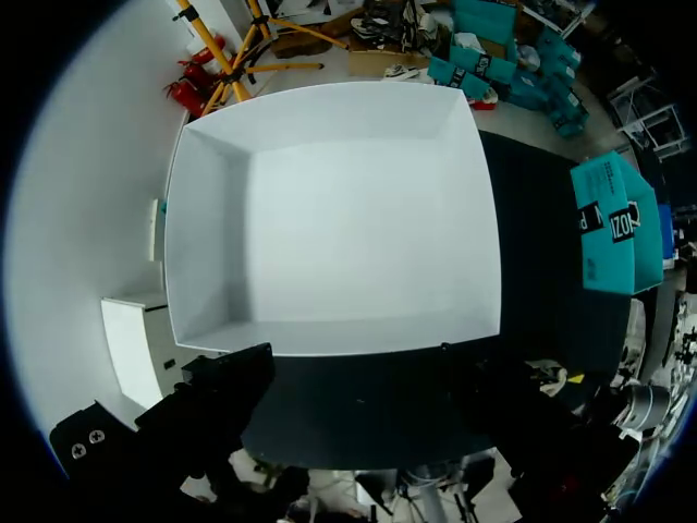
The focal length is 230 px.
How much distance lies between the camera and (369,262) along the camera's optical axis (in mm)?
337

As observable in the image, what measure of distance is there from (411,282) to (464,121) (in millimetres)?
240

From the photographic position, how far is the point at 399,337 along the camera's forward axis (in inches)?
9.51

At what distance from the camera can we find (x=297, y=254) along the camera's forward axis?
0.338 metres

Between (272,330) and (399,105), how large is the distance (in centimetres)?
34.5

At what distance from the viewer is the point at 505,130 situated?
92.3 cm

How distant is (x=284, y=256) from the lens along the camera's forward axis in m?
0.339

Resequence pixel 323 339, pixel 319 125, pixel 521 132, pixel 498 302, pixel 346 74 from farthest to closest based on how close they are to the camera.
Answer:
1. pixel 346 74
2. pixel 521 132
3. pixel 319 125
4. pixel 323 339
5. pixel 498 302

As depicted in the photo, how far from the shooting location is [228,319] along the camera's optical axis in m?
0.337

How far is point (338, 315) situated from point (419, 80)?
1.434 m

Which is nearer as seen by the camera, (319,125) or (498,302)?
(498,302)

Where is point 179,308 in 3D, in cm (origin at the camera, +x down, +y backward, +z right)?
(5.2, -22.7, -22.3)

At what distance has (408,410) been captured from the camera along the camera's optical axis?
34.8cm

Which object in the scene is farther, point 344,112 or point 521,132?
point 521,132

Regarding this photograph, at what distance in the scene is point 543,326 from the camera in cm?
34.4

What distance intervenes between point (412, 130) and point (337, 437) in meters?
0.553

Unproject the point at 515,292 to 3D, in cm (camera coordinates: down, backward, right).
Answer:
(4.5, -34.5, 29.4)

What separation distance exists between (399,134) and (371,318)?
294mm

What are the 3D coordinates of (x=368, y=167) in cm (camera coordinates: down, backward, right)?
(-15.6, -33.4, 2.2)

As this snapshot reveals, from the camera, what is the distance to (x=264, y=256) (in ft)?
1.112

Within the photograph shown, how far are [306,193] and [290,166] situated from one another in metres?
0.058

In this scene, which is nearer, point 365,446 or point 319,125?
point 319,125

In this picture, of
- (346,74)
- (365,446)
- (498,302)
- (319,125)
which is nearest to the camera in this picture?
(498,302)
